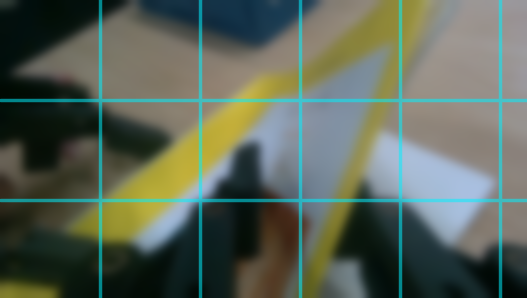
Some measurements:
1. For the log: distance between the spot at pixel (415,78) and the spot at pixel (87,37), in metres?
0.413 m
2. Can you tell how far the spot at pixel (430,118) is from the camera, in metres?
0.157 m
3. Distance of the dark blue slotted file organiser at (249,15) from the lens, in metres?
0.225 m
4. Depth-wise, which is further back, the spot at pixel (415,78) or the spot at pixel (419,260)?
the spot at pixel (415,78)
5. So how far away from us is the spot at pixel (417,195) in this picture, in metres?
0.132 m
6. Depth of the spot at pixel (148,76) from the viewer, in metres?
0.265 m
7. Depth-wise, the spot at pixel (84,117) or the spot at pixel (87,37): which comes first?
the spot at pixel (84,117)
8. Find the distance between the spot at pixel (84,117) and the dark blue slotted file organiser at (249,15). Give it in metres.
0.148 m
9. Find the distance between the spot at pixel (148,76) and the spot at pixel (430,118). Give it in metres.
0.243 m
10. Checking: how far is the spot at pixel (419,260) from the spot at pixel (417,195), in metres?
0.091 m
